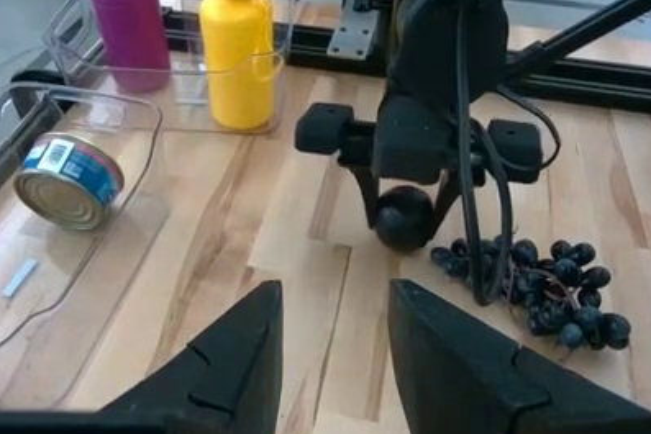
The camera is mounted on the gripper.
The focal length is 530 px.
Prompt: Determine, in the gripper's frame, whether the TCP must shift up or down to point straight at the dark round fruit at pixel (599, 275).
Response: Move the gripper down.

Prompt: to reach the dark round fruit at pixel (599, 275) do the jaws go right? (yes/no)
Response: Yes

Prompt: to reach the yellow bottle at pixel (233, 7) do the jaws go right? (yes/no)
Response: No

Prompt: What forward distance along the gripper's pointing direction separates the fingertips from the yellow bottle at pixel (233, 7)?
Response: 438 millimeters more.

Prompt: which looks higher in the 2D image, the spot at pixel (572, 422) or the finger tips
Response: The finger tips are higher in the 2D image.

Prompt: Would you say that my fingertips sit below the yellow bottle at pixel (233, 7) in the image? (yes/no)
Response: Yes.

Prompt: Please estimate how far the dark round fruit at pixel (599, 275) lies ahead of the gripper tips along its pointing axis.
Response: Roughly 268 millimeters ahead of the tips.

